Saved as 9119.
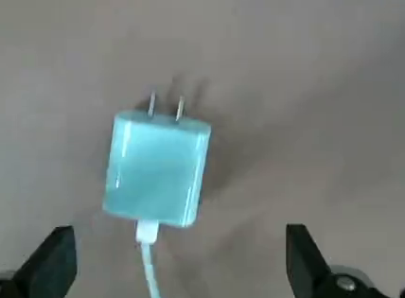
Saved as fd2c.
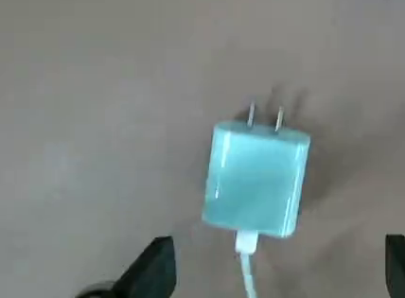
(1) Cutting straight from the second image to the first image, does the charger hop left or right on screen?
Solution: Left
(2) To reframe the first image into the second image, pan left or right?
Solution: Left
